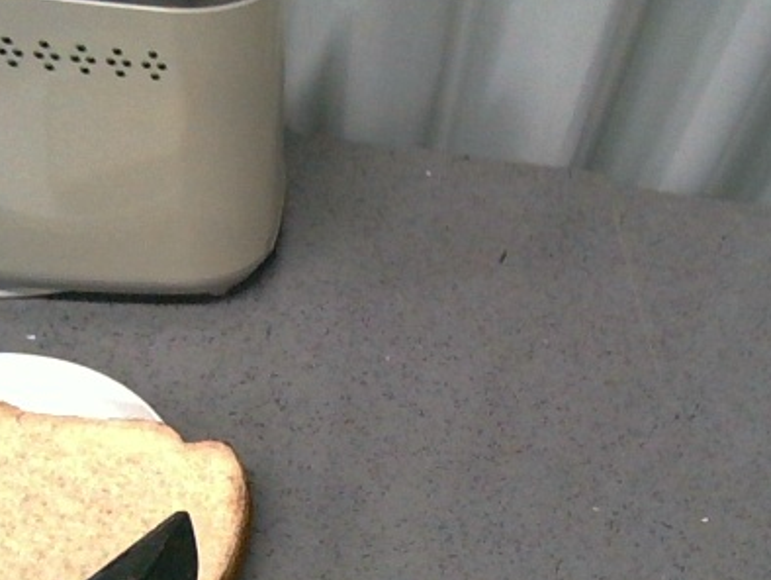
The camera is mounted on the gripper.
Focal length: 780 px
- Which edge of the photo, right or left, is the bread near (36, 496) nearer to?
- left
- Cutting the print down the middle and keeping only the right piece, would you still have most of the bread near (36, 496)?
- no
